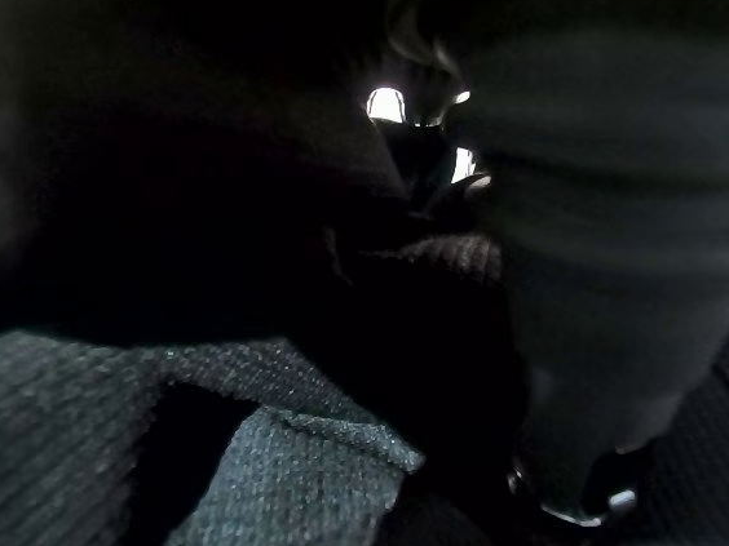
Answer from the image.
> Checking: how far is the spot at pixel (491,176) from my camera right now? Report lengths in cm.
Approximately 6.5 cm
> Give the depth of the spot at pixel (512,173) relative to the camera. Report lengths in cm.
Approximately 6.0 cm
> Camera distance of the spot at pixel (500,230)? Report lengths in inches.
Approximately 2.5 in
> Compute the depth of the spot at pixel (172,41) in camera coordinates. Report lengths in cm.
Approximately 6.8 cm
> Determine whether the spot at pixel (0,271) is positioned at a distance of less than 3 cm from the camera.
No
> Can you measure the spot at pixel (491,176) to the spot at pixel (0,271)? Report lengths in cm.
Approximately 7.7 cm
